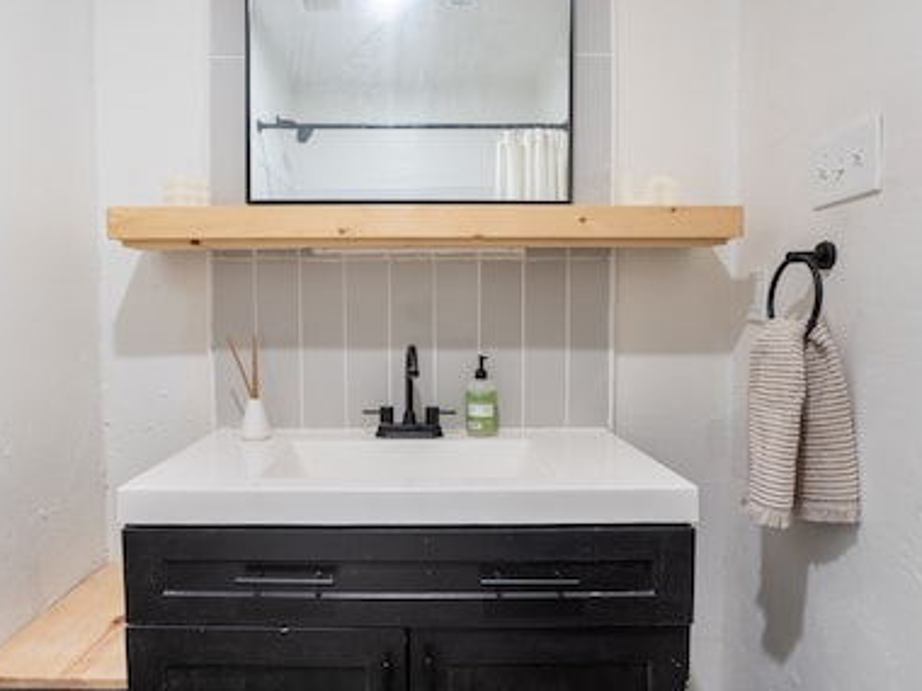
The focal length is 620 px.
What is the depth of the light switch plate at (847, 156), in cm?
97.5
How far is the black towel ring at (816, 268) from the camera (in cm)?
101.1
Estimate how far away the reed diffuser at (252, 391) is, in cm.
133.4
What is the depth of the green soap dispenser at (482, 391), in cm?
133.4
